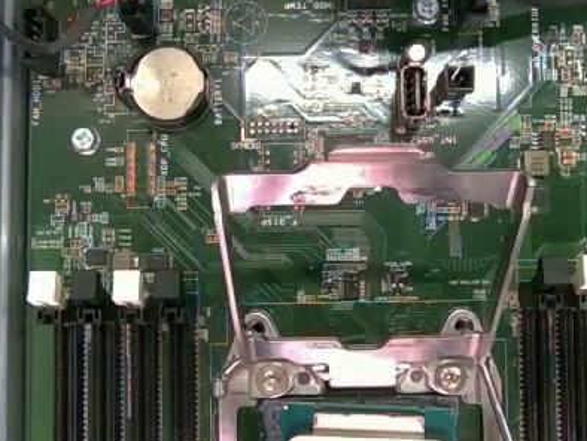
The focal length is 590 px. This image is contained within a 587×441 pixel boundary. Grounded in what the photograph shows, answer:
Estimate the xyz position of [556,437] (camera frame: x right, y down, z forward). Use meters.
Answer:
(0.070, 0.058, 0.151)

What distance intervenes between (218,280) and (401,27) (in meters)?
0.09

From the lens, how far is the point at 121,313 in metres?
0.15

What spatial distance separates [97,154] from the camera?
16.6cm

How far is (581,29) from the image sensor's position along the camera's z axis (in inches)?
6.40

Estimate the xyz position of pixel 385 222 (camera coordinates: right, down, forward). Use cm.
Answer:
(2.5, 0.1, 16.1)

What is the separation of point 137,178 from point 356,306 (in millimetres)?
69

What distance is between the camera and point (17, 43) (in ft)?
0.49

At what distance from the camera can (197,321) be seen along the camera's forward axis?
6.32 inches

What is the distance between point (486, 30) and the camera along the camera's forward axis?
16.4cm

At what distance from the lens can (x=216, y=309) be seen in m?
0.16

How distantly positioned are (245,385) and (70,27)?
0.360ft

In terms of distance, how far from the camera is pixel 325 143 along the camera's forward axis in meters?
0.16

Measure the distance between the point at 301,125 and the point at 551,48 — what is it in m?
0.07

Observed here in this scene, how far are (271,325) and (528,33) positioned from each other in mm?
108

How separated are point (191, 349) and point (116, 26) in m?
0.09

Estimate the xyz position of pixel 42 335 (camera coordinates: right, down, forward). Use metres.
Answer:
(-0.067, 0.031, 0.160)

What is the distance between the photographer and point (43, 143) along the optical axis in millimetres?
167
